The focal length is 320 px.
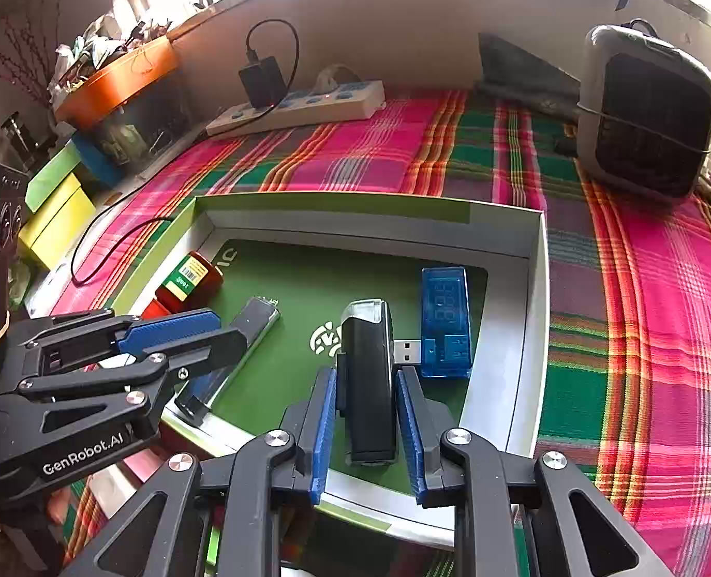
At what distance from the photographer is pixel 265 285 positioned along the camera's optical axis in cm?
19.2

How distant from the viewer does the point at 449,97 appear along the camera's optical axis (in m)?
0.326

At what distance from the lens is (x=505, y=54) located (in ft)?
0.857

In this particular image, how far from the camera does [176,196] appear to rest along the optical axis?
1.047 feet

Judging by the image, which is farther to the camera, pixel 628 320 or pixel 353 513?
pixel 628 320

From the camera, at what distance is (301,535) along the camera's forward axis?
0.341 ft

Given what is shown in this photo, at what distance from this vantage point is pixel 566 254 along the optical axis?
15.9 cm

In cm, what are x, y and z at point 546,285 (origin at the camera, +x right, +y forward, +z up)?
(7.5, 10.9, 0.2)

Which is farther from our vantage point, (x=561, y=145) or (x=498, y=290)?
(x=561, y=145)

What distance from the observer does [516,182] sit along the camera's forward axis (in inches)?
8.12

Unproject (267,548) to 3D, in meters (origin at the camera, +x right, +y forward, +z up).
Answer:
(-0.017, 0.044, -0.049)

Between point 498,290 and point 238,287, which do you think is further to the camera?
point 238,287

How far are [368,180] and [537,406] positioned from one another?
199mm

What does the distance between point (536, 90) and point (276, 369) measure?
0.380m

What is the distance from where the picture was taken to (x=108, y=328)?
0.122 meters

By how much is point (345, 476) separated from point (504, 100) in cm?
39.7

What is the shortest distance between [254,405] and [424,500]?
10.6cm

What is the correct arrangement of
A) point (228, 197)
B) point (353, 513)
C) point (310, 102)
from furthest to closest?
point (310, 102) → point (228, 197) → point (353, 513)

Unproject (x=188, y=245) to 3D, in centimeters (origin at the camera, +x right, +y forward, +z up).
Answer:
(-13.1, 22.5, 3.5)

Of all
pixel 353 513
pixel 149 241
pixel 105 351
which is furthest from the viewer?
pixel 149 241

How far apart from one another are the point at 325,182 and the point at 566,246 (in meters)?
0.183

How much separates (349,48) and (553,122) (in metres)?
0.279

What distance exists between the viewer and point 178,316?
147mm
